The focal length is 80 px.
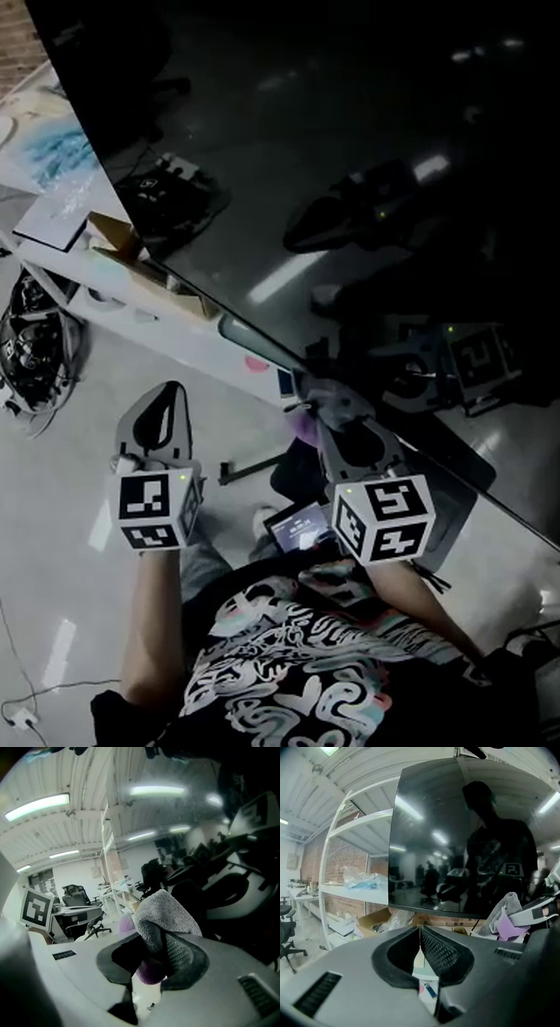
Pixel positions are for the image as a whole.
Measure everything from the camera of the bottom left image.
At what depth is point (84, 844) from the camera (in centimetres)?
347.2

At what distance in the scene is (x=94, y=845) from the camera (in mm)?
3727

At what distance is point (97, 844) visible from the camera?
12.425 feet

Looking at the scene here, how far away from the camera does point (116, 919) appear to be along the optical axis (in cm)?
241.2

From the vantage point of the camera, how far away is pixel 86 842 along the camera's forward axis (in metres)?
3.380

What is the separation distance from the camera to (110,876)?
3.304 feet

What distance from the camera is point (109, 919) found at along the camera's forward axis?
247.2 cm

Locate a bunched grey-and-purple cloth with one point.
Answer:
(163,910)

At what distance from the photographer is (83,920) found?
17.9 centimetres
